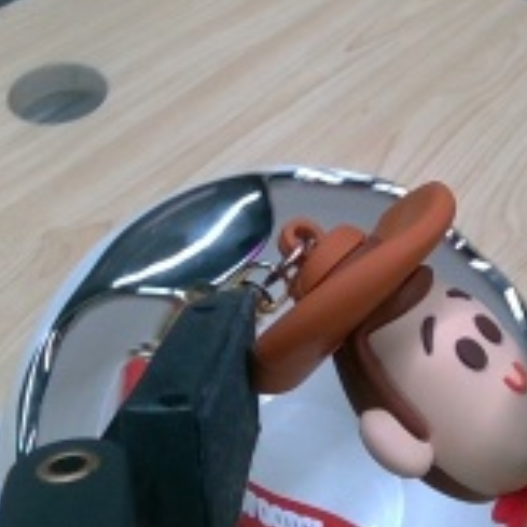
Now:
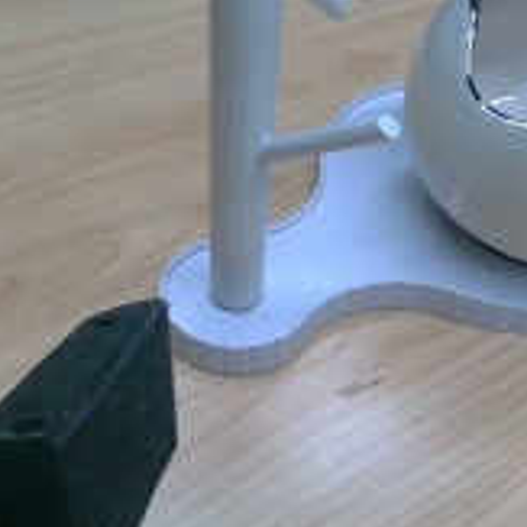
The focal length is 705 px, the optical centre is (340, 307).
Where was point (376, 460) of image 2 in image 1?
out of view
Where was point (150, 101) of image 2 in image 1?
out of view
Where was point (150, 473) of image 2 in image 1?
on the gripper
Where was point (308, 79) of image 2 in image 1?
out of view
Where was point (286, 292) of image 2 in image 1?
out of view
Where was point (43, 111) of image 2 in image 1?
out of view
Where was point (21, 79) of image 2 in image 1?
out of view
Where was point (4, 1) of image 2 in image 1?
out of view
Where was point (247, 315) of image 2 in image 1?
out of view
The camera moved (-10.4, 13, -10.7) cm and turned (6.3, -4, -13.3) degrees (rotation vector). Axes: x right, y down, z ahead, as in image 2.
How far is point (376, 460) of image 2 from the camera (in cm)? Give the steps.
Match in image 1: out of view, so can't triangulate
Depth: about 24.6 cm
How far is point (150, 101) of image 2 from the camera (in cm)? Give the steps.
Match in image 1: out of view, so can't triangulate
Depth: about 36.2 cm
